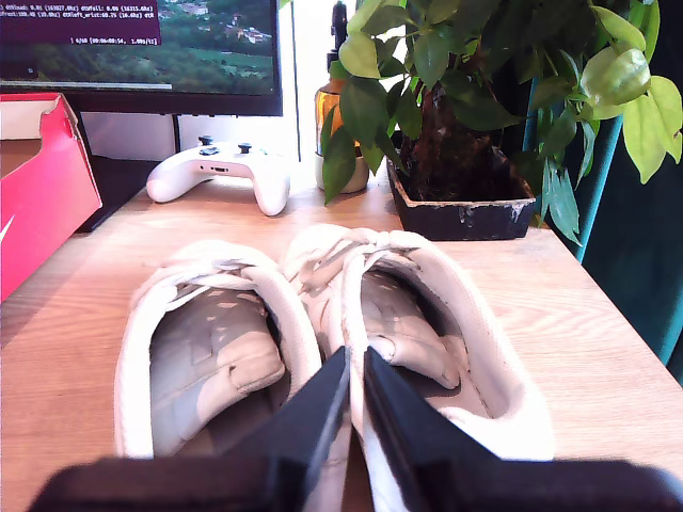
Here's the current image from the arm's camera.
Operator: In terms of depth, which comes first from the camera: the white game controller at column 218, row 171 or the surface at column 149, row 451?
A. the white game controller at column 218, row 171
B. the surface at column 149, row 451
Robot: B
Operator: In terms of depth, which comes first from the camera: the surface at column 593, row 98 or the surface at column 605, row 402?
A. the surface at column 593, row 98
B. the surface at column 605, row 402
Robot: B
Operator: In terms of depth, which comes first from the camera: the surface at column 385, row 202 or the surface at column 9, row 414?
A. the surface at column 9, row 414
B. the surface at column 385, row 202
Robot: A
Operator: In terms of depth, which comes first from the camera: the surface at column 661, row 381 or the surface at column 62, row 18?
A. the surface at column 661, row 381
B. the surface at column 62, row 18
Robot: A
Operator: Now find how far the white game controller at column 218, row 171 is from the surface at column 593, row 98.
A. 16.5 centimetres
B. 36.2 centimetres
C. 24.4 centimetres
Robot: B
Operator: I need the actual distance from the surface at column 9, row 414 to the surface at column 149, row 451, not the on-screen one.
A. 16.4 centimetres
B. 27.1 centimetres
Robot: A
